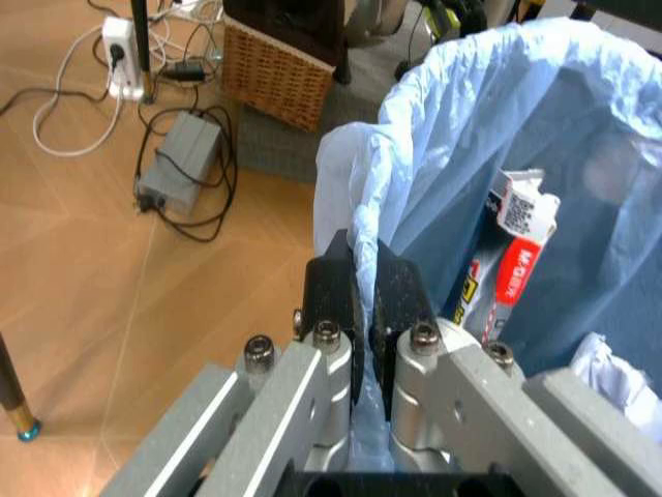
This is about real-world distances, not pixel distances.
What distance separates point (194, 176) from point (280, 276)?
31.4 cm

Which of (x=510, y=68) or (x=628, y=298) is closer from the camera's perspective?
(x=510, y=68)

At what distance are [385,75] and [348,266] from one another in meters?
1.289

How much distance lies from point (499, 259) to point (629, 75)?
8.8 centimetres

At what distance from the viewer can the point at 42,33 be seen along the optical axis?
108.0cm

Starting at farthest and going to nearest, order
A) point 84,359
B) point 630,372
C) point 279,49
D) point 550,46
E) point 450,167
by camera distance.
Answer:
point 279,49 > point 84,359 > point 630,372 > point 450,167 > point 550,46

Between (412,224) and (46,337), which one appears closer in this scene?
(412,224)

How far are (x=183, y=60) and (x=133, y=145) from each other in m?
0.329

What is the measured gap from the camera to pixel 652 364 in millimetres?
188

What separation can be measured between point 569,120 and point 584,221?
0.053 m

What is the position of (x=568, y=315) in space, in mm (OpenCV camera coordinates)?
(158, 32, 213)

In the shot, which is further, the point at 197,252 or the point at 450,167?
the point at 197,252

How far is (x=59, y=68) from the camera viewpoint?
1.030m

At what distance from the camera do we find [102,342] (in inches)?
28.31

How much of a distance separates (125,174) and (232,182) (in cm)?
28.5

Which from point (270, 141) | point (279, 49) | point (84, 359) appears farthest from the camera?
point (270, 141)

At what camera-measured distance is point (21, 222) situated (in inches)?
31.21

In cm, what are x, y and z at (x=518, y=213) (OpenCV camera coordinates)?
(10.7, -1.5, 18.4)

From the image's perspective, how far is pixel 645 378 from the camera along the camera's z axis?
18.9cm

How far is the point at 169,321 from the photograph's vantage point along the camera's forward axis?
772 mm

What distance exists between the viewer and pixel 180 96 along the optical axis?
109.7cm

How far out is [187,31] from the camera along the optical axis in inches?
49.38

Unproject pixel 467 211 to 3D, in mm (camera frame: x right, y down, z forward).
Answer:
(84, -17, 197)
